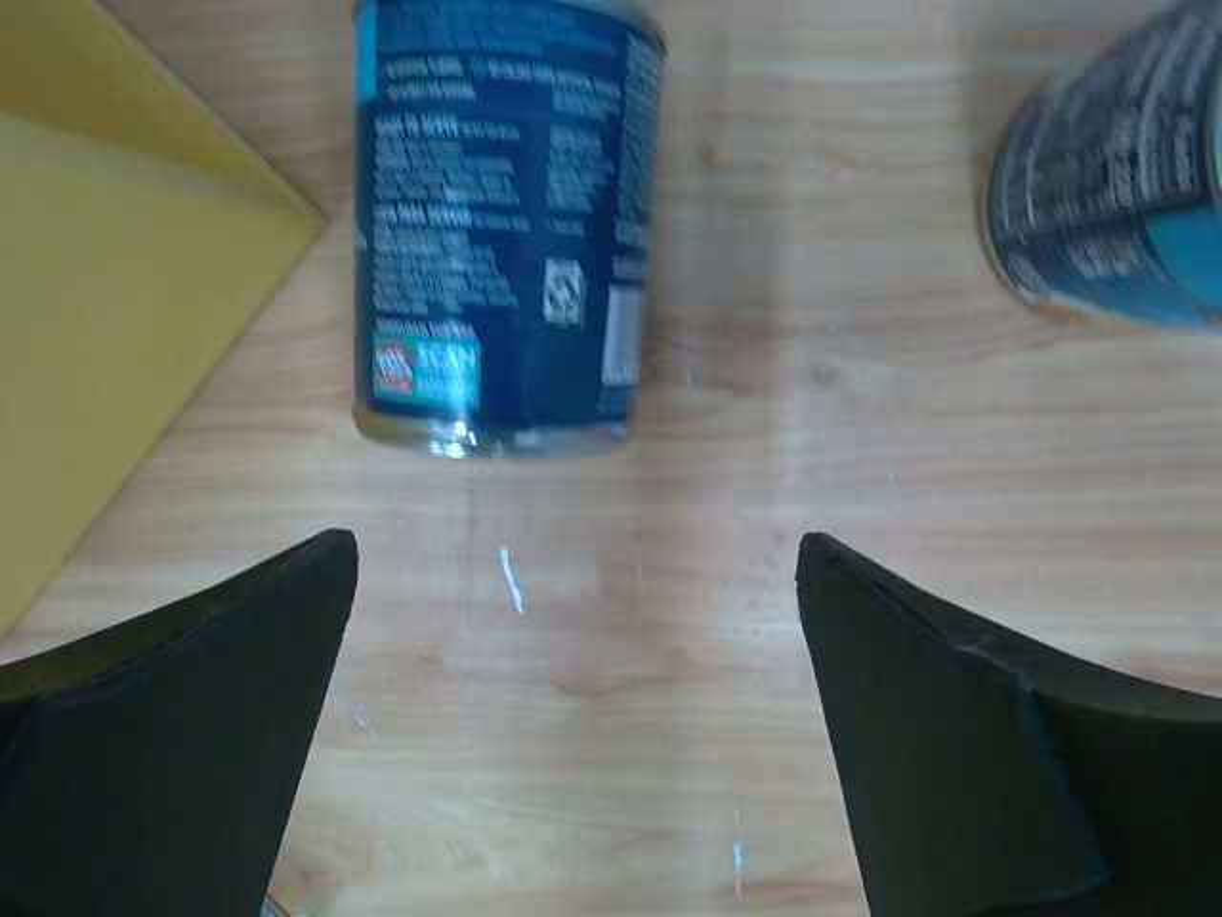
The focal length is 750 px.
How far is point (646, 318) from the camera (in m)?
0.258
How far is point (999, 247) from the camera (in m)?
0.230
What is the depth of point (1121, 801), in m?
0.056
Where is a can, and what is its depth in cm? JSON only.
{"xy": [510, 113], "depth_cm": 17.1}
